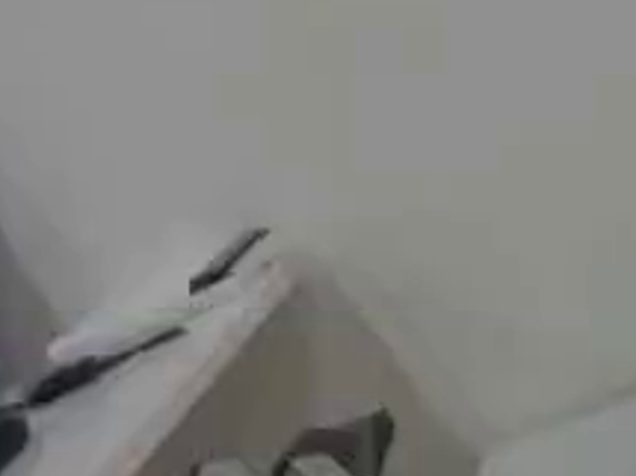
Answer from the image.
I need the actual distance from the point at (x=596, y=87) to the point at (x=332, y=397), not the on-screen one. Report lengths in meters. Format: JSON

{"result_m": 0.334}

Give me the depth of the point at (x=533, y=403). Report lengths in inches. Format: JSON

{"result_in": 29.5}

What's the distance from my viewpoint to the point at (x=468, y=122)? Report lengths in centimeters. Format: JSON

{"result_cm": 68.8}

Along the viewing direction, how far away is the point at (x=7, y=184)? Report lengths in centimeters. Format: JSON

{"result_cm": 84.5}

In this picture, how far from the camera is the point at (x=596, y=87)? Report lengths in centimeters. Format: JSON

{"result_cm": 64.4}

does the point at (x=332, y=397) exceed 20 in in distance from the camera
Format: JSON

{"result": true}

